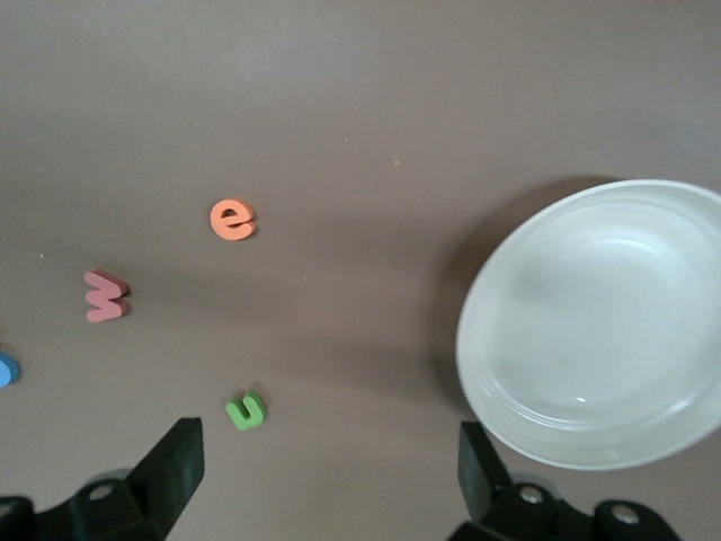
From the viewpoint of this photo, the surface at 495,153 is 10 inches away.
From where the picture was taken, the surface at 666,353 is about 12 inches away.
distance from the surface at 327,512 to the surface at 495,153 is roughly 12 inches
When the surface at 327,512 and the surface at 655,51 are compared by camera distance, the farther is the surface at 327,512.
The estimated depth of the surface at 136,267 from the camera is 11 inches.
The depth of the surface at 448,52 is 10 inches.
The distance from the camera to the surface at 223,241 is 11 inches.
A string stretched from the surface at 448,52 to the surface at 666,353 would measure 10 inches.
